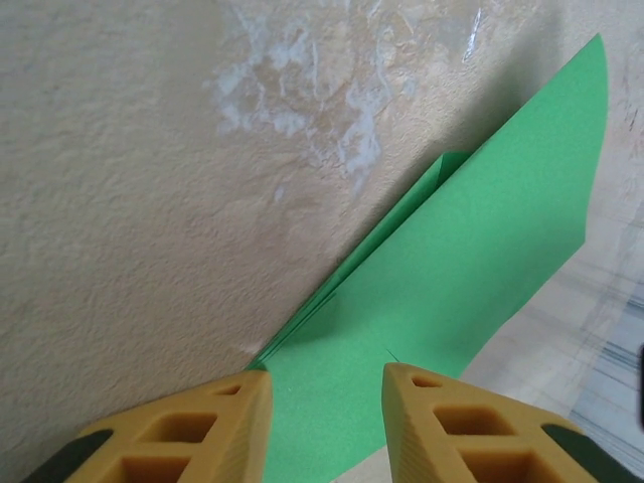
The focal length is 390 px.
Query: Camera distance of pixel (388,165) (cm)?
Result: I'd estimate 9 cm.
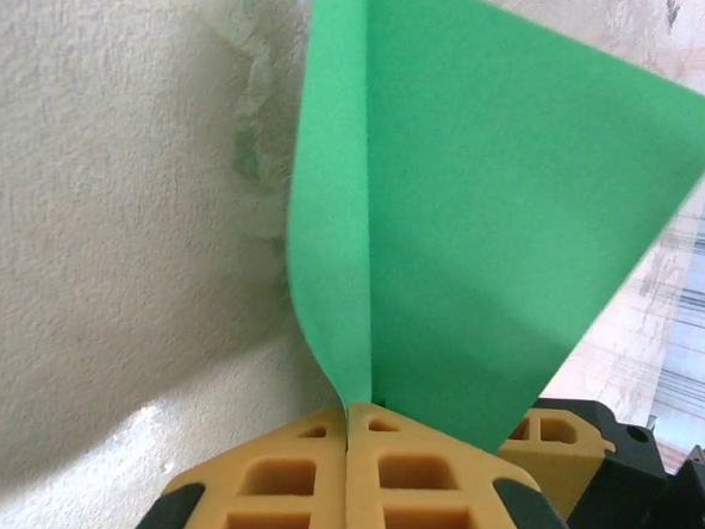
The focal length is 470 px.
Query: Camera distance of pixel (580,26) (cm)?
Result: I'd estimate 20 cm.
